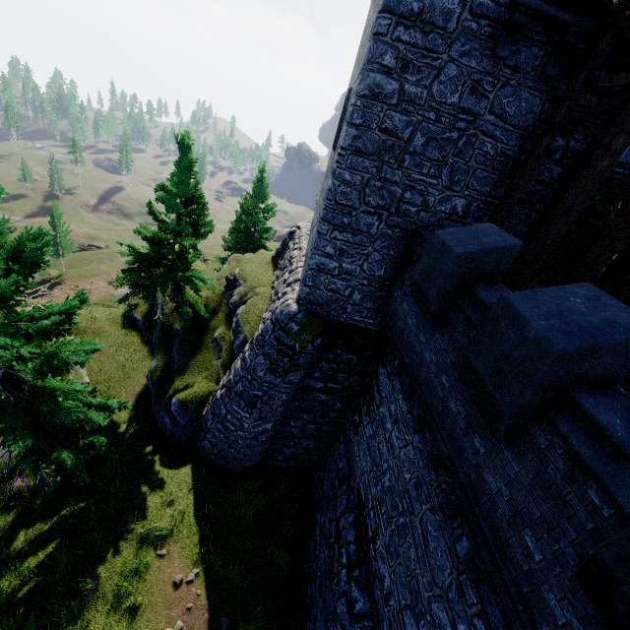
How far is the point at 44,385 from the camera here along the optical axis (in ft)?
29.3

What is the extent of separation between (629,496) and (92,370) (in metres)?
20.6

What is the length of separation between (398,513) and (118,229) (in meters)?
85.1

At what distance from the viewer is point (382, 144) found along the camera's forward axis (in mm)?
8523

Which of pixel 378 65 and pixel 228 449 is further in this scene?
pixel 228 449

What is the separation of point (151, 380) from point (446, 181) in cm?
1516

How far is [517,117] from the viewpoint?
26.5 feet

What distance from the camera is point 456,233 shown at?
7.08 m

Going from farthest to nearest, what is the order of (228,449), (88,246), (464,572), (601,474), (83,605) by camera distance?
(88,246), (228,449), (83,605), (464,572), (601,474)

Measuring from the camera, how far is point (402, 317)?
365 inches

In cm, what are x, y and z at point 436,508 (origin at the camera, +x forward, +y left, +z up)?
(689, -266, -423)

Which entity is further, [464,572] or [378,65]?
[378,65]

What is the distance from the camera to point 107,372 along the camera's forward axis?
56.4 feet

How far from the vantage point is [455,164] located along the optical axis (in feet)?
28.6

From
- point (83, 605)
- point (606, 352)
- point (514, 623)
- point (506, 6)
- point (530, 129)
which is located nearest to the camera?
point (606, 352)

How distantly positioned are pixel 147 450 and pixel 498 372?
1441 cm

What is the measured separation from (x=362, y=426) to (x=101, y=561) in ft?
30.8

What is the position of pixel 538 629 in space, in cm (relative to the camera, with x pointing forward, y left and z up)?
(390, -277, -389)

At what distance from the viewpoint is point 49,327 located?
6.97 metres

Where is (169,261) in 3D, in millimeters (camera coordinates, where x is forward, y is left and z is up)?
(15180, 6997, 2585)

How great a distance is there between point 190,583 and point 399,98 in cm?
1529

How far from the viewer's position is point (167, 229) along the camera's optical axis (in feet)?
45.0

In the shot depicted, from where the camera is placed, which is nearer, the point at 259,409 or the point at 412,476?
the point at 412,476
